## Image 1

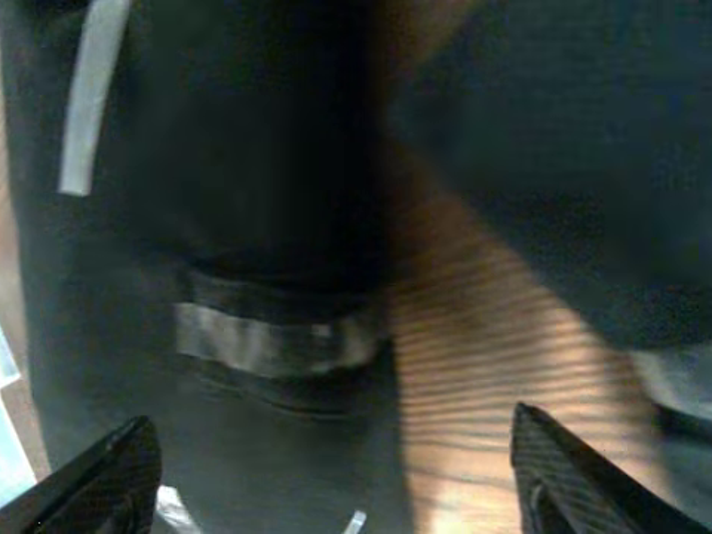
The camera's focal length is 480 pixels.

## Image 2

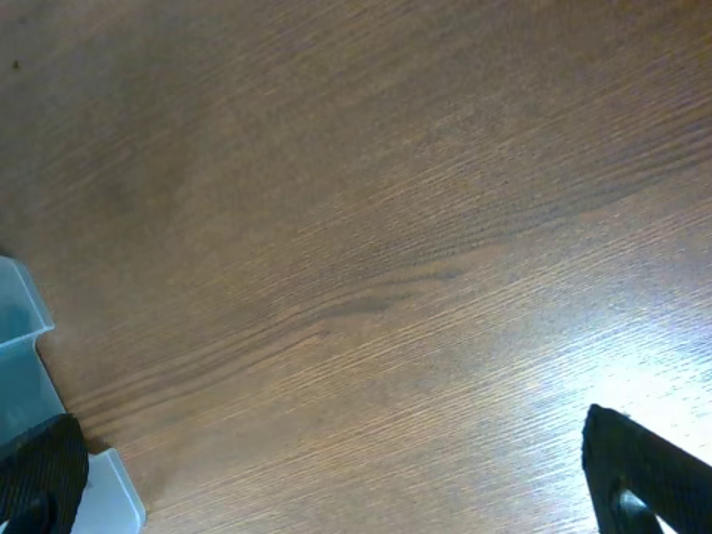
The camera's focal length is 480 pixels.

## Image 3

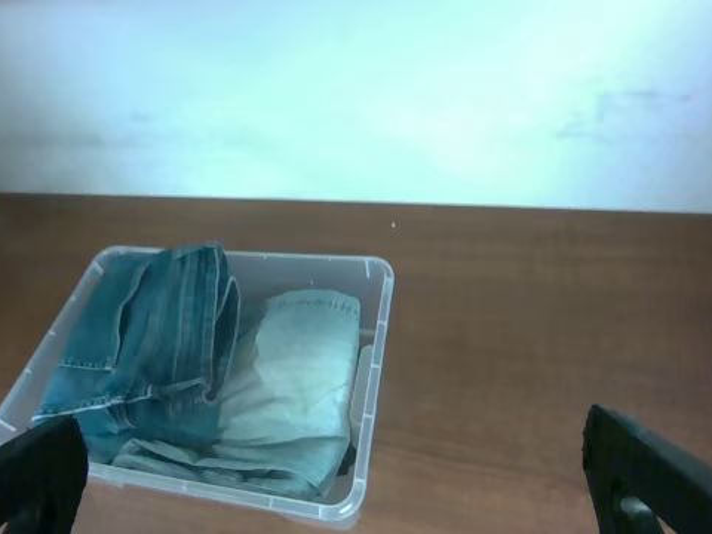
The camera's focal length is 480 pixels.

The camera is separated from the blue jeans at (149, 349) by 50.6 cm.
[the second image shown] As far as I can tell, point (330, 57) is 33.0 cm from the camera.
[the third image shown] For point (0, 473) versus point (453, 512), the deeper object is point (453, 512).
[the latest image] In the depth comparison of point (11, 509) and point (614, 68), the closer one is point (11, 509).
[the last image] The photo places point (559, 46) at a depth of 58.7 cm.
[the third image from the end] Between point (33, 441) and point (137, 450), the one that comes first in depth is point (137, 450).
